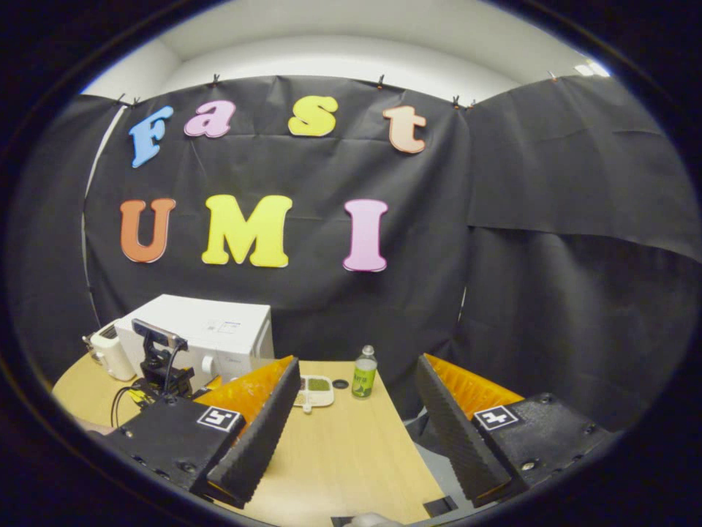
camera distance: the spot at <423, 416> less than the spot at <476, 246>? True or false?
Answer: false
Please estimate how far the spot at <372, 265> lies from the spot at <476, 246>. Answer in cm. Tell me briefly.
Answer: Roughly 43.2 centimeters in a straight line.
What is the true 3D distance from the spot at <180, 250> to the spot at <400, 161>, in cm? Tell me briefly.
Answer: approx 98.2 centimeters
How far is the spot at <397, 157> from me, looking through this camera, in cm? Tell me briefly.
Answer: Around 86.0 centimeters.
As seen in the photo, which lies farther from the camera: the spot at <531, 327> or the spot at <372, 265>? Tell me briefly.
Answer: The spot at <372, 265>, it's more distant.
